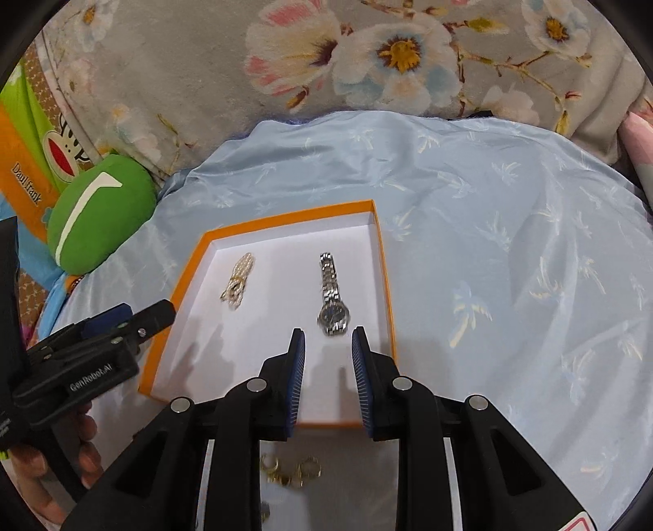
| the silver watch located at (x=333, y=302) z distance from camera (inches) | 8 |
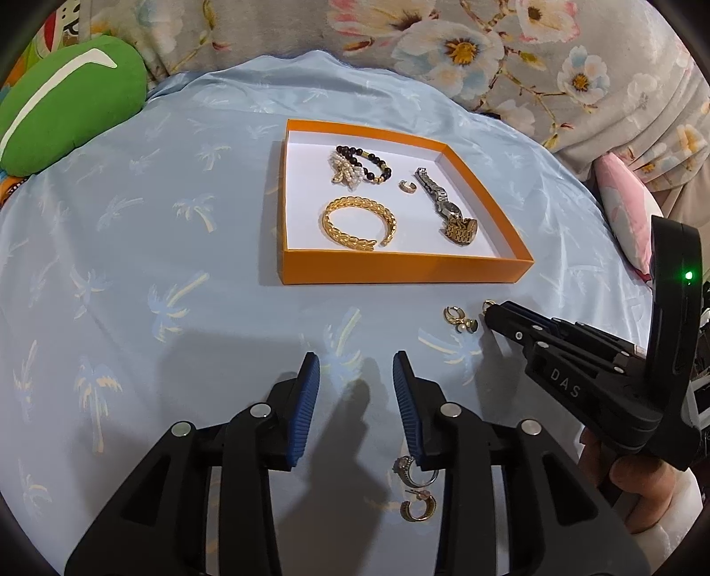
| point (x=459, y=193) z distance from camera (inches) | 12 |
